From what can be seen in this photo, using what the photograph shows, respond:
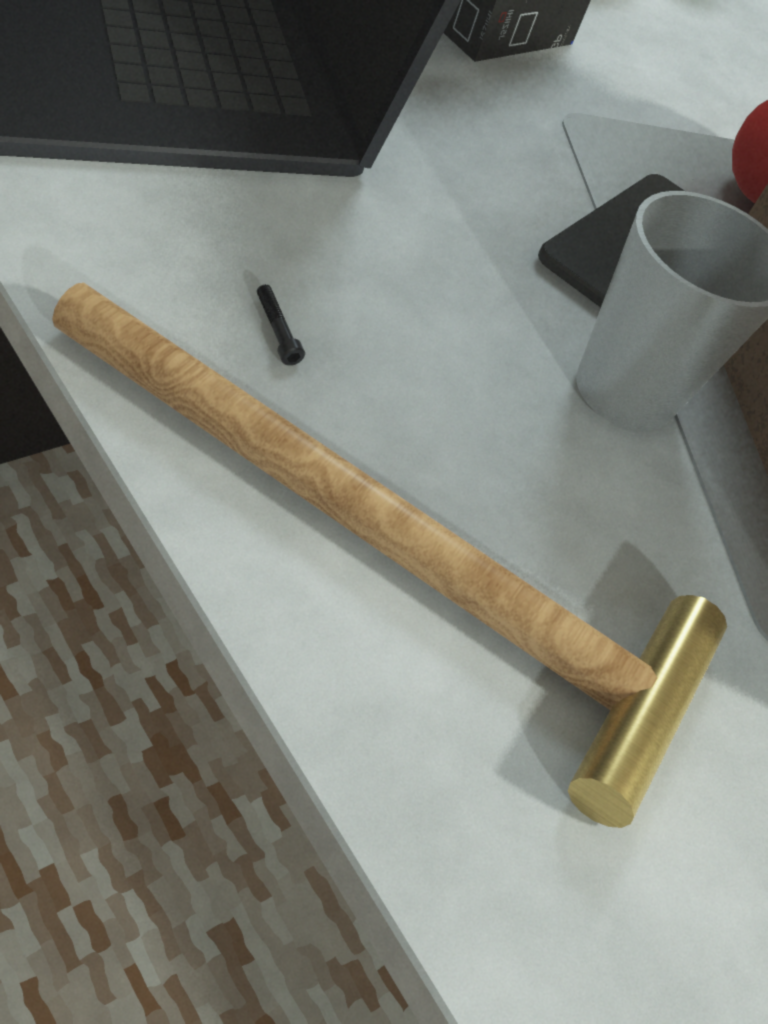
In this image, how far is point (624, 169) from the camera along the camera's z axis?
0.716m

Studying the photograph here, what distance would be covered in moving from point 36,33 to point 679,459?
1.430ft

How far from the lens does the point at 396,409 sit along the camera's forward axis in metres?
0.529

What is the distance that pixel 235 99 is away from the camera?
0.629 metres

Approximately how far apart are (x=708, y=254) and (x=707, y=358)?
0.219 feet

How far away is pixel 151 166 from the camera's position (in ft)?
1.944

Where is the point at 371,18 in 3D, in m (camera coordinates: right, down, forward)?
(-0.007, -0.287, 0.625)

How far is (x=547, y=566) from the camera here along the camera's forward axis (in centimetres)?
49.3

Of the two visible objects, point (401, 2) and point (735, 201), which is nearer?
point (401, 2)

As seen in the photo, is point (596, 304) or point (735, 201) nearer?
point (596, 304)

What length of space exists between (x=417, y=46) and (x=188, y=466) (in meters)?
0.273

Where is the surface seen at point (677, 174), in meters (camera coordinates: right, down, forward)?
(0.199, -0.229, 0.730)

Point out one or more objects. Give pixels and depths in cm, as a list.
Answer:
- bolt (280, 327): 52.8 cm

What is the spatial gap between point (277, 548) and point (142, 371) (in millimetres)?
101

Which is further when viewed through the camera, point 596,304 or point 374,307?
point 596,304

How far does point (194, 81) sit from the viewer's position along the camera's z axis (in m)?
0.629

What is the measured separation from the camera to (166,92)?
61.6cm

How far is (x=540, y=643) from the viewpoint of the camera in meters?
0.443
